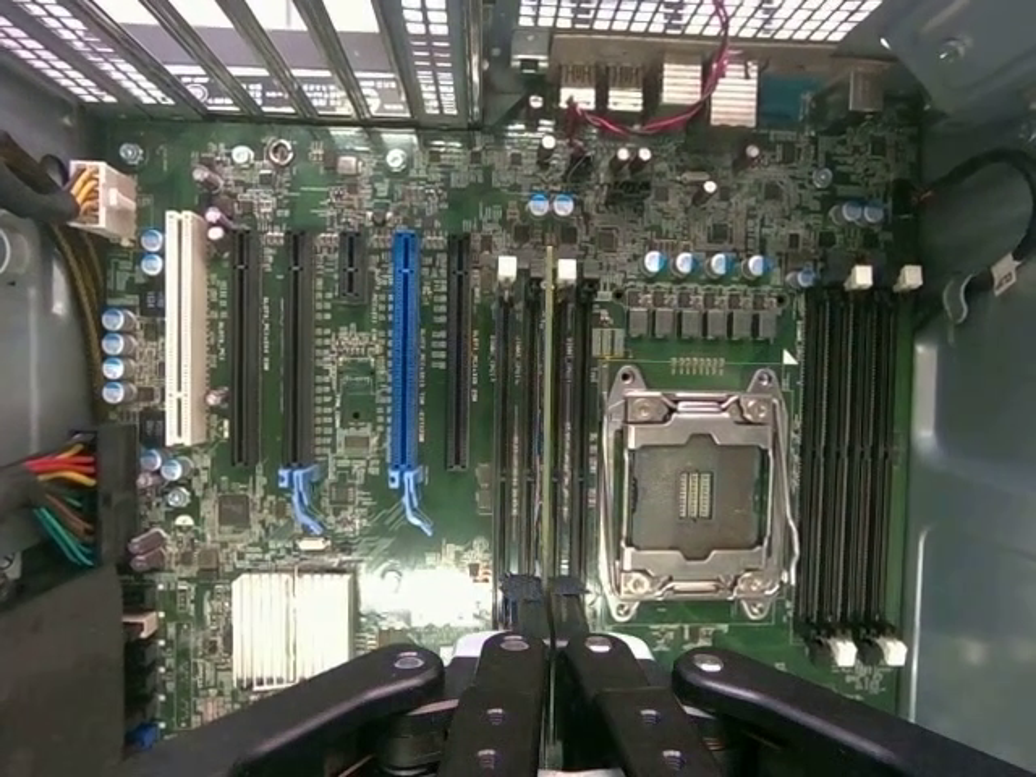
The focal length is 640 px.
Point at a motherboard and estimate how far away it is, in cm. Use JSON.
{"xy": [437, 376], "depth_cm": 25.2}
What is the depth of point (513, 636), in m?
0.113
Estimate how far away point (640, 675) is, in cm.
9.9
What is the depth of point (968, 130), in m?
0.231
